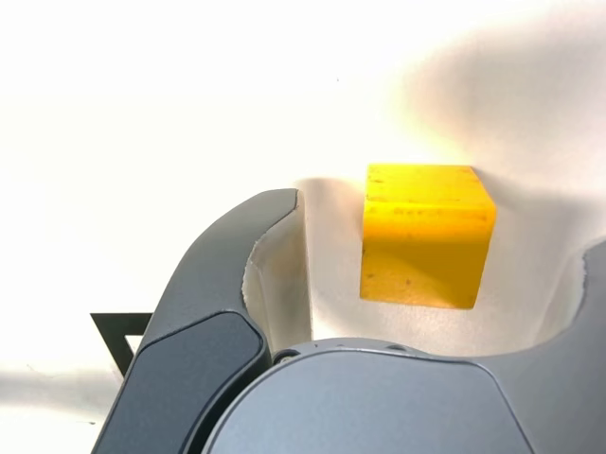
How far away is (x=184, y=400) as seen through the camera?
0.197 feet

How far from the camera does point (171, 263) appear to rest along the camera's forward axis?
19.7cm

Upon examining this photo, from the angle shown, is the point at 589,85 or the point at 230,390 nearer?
the point at 230,390

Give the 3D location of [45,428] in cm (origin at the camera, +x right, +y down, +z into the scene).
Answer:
(-21.1, 16.7, 30.4)

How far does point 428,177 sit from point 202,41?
10.1 centimetres

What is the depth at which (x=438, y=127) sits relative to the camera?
14.1 centimetres

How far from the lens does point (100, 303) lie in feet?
0.73

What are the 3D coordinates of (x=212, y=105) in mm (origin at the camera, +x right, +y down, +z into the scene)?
(-37, -51, 153)

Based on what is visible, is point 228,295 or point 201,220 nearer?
point 228,295

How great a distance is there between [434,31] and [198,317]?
0.12m

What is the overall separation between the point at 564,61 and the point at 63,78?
196 mm

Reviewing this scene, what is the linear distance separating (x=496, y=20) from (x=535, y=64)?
0.02 meters

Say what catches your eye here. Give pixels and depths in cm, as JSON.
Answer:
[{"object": "yellow cube", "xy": [426, 235], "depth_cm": 12.0}]

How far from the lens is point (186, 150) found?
165 mm

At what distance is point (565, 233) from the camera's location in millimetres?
151

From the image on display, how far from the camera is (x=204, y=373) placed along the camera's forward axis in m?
0.06

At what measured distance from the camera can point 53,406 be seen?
11.27 inches

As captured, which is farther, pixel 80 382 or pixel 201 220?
pixel 80 382
